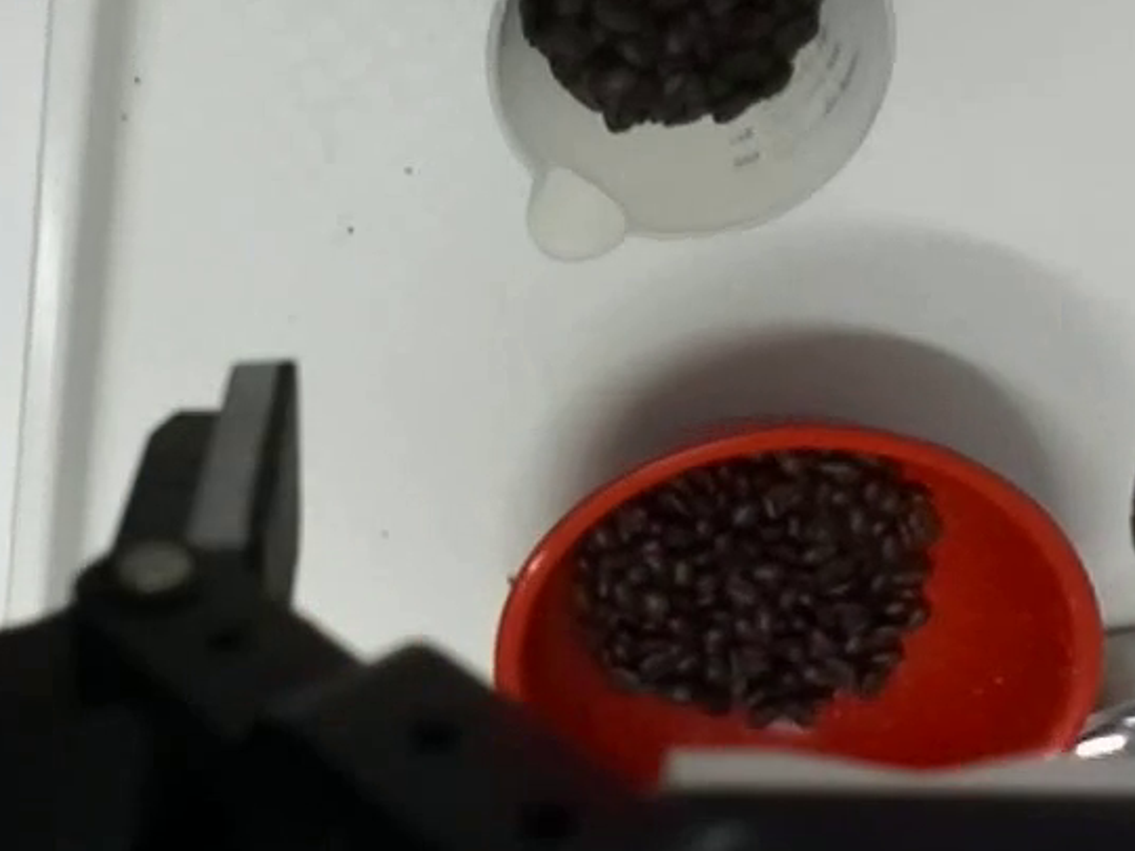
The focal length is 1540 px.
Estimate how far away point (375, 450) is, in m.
0.480
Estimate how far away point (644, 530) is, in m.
0.468
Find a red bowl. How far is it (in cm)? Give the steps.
Pixel: (986, 696)
Edge pixels: (501, 620), (1088, 580)
Apparent size = √((1088 - 501)² + (620 - 580)²) = 588 px
Real size ≈ 16.4 cm
Depth = focal length × real size / apparent size = 1540 × 16.4 / 588 = 43.0 cm
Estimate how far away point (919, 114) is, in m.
0.417
